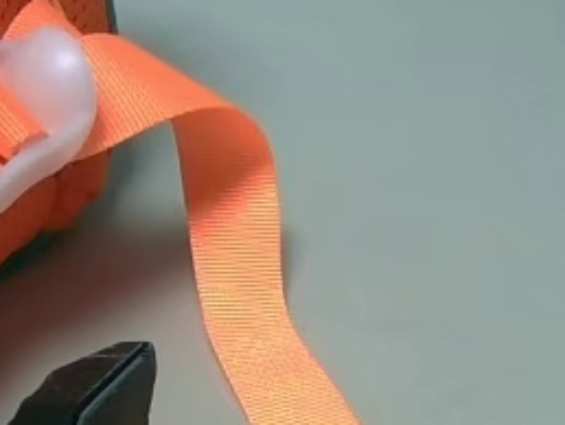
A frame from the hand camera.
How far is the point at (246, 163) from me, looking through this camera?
About 24 cm from the camera.

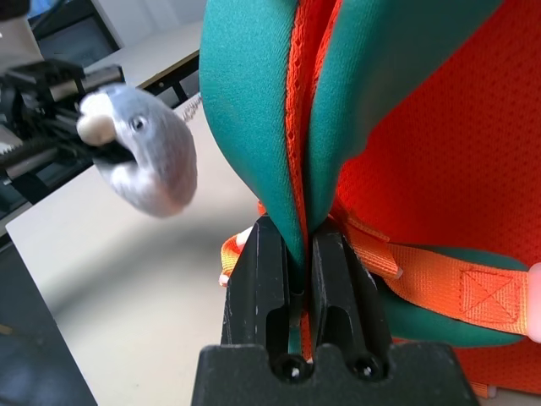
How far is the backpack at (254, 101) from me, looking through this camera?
About 10 cm from the camera.

